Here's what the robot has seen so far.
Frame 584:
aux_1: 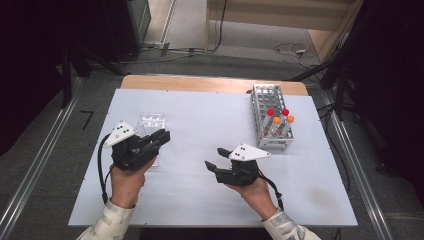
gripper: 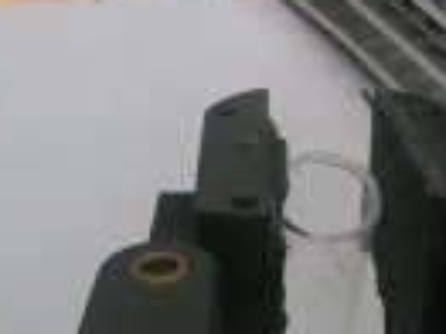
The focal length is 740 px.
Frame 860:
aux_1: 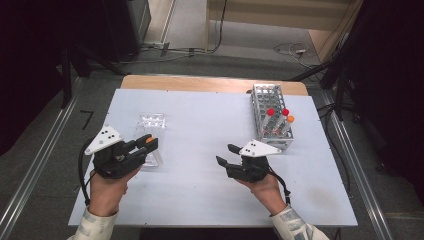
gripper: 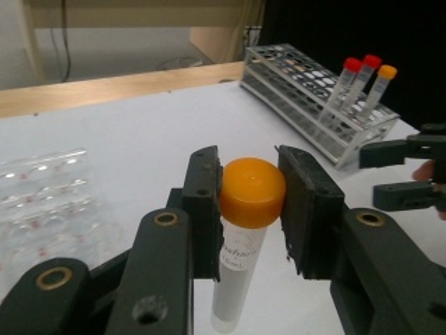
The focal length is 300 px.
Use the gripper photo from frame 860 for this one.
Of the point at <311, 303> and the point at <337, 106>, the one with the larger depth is the point at <337, 106>.
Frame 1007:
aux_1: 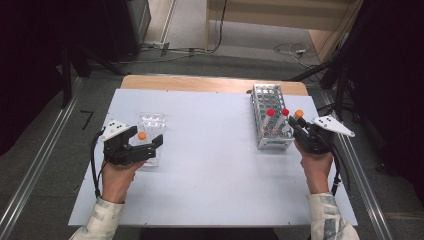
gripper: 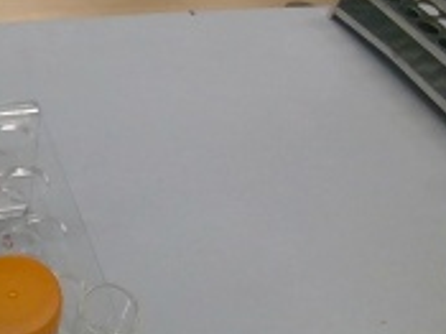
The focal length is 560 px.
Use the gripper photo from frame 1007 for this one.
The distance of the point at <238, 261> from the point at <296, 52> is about 0.225 meters.
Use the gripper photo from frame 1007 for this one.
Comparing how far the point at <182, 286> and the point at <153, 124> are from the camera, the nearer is the point at <182, 286>.
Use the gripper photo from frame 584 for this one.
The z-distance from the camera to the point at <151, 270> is 0.075 meters.
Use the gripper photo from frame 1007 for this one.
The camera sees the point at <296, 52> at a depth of 0.458 meters.
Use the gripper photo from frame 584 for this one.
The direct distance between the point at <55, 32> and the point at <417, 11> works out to 0.228 meters.
